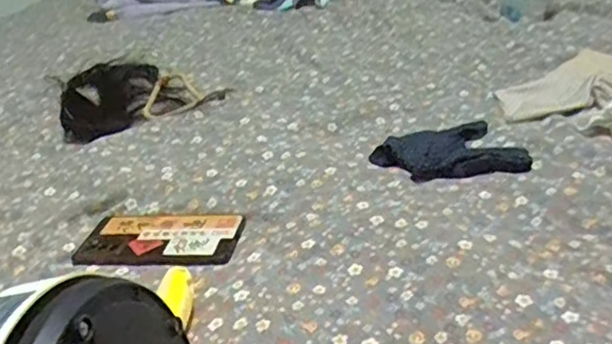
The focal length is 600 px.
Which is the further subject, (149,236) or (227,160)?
(227,160)

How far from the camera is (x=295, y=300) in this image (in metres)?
0.51

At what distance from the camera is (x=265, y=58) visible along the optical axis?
1.05 m

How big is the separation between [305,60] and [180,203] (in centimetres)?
42.7

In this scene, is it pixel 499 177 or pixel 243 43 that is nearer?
pixel 499 177

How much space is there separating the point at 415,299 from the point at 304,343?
0.321ft

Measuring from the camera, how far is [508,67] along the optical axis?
86.0 centimetres

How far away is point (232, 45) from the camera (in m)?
1.10

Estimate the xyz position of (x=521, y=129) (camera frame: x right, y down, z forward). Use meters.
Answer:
(0.250, -0.050, 0.702)

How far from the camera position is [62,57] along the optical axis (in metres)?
1.17

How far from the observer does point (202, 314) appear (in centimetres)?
52.2

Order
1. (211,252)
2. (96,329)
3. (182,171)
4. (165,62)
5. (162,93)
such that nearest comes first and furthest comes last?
(96,329)
(211,252)
(182,171)
(162,93)
(165,62)

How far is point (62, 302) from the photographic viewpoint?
28.9cm

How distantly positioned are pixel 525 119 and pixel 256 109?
352 mm

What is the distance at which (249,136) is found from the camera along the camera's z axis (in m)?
0.76

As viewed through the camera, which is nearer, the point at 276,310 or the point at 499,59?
the point at 276,310

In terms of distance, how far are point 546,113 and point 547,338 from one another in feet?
1.10

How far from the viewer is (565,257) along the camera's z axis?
53.5 cm

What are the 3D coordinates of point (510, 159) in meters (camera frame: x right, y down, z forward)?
(0.221, -0.013, 0.655)

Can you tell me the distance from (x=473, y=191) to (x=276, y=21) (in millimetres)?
683

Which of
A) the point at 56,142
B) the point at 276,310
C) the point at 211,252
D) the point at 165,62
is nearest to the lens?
the point at 276,310

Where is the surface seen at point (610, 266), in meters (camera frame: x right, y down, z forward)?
(0.263, 0.082, 0.523)

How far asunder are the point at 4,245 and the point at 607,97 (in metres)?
0.69
